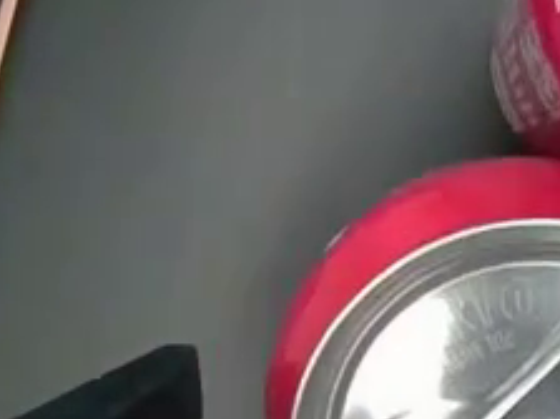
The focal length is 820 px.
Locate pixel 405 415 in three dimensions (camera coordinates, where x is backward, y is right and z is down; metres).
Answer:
(-0.078, 0.012, 0.020)

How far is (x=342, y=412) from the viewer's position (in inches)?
3.16

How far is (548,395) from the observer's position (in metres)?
0.07

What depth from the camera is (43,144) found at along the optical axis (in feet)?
0.72

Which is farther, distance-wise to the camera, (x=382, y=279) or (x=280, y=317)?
(x=280, y=317)

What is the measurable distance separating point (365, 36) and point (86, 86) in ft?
0.23

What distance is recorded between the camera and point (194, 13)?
208 mm

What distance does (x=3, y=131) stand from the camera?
0.22 metres

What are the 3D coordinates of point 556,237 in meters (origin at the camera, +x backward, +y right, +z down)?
(-0.074, 0.026, 0.003)

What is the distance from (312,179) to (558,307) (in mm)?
133

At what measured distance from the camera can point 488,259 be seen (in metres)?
0.08

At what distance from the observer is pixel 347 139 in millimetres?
202

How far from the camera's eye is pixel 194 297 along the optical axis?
21.3cm

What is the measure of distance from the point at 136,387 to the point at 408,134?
4.88 inches

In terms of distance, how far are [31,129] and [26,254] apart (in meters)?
0.03

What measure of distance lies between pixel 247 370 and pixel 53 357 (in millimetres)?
50

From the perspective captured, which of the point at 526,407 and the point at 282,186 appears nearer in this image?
the point at 526,407

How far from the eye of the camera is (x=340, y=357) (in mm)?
81

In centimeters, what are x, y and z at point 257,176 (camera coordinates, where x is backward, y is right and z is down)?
(-20.8, -0.5, -0.8)

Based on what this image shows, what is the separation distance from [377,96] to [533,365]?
0.13 metres

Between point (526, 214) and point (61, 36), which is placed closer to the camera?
point (526, 214)
